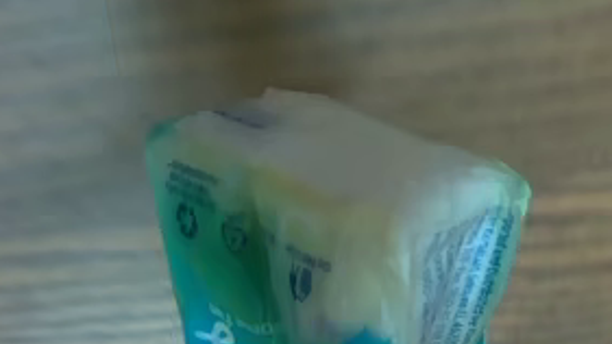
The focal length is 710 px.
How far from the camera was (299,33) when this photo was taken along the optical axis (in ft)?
0.58

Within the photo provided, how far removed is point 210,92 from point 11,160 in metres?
0.05

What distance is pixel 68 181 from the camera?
186 mm

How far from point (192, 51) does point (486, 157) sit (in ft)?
0.28

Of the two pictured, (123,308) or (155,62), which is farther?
(123,308)

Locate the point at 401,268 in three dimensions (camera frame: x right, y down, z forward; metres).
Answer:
(0.012, 0.012, 0.084)

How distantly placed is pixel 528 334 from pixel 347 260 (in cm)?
15.9

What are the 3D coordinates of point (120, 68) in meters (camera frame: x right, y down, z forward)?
(-0.044, -0.025, 0.177)

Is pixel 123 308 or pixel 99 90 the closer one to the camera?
pixel 99 90

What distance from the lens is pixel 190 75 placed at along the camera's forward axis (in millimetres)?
179

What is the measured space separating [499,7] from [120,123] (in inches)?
3.98

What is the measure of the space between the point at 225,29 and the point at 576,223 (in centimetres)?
11.8

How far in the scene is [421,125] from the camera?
0.625 feet

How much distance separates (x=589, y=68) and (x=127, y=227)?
0.13 meters

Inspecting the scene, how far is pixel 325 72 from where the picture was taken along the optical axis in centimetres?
18.3

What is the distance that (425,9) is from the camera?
0.18 meters

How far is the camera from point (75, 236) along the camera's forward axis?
19.2 cm

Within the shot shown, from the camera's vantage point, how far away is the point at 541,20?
0.18 metres

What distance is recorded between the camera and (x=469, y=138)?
0.636 ft

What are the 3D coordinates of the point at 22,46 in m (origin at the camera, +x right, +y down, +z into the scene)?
(-0.066, -0.029, 0.173)
